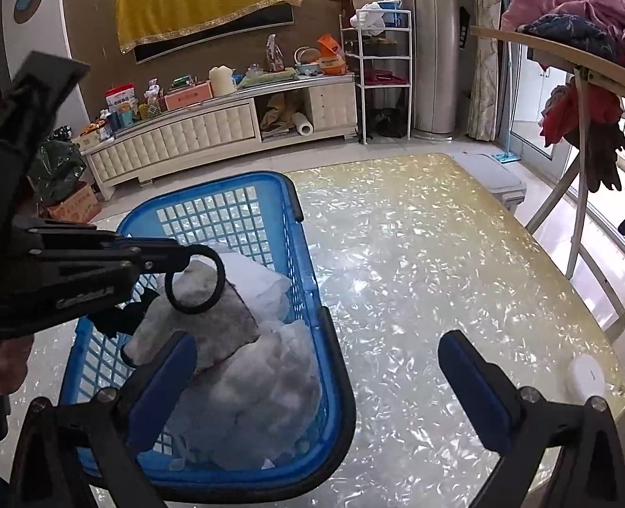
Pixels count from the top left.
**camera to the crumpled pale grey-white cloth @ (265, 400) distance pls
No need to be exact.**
16 cm from the camera.

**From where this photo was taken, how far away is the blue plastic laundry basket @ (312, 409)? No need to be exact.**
About 14 cm from the camera.

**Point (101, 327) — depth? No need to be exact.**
I'd say 15 cm.

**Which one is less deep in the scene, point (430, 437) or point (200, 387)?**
It looks like point (200, 387) is nearer.

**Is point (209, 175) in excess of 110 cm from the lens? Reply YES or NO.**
YES

